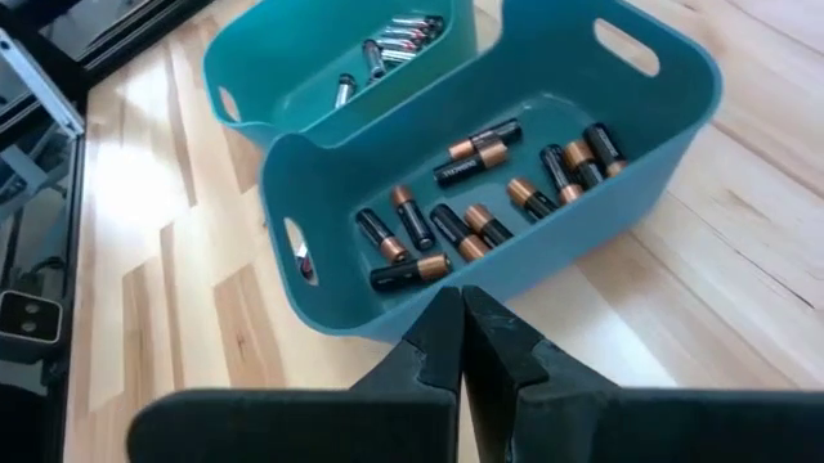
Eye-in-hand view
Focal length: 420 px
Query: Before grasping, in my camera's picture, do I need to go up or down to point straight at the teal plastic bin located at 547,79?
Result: Up.
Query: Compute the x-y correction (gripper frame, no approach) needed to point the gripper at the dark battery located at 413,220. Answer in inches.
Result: Left: 0.5 inches; down: 1.1 inches.
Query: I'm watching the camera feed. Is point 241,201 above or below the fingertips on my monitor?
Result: Above.
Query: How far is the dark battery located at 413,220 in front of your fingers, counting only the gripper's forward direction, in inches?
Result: Roughly 6.1 inches.
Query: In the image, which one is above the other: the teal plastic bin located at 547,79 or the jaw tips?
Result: The teal plastic bin located at 547,79.
